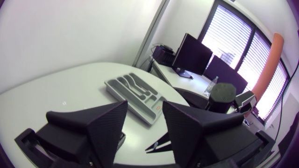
Euclidean the drawer organizer near (139, 95)–the surface at (114, 94) - 16.3 centimetres
the surface at (154, 125) observed depth - 52.5 centimetres
the drawer organizer near (139, 95) z-depth - 65.6 centimetres
camera-to-surface at (203, 28) distance - 183.8 centimetres
